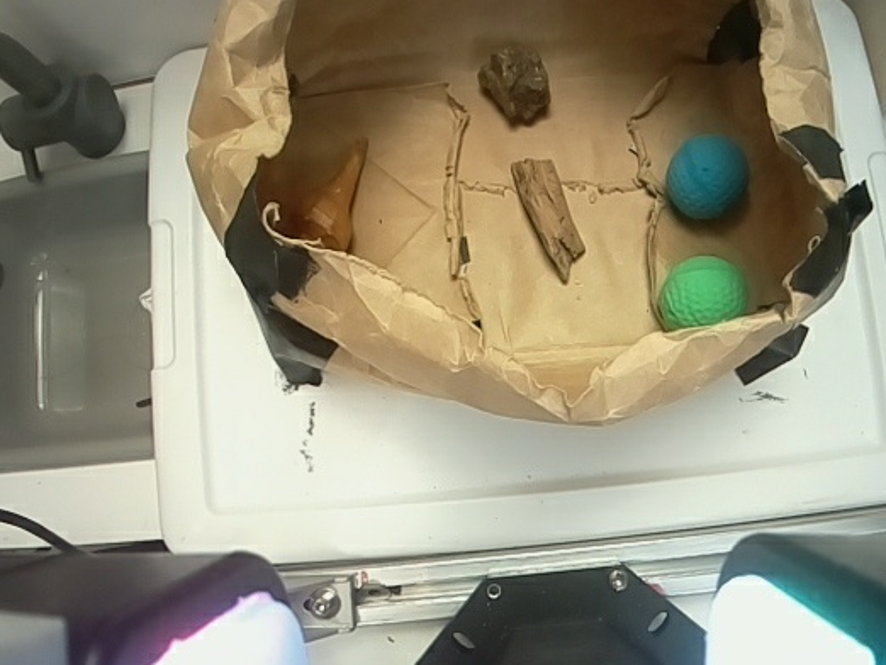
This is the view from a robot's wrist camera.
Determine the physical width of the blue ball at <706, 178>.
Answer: Approximately 3.9 centimetres.
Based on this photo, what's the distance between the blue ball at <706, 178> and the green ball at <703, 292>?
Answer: Approximately 6.3 centimetres.
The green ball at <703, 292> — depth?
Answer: Approximately 25.3 centimetres.
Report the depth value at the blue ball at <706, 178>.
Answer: Approximately 27.1 centimetres.
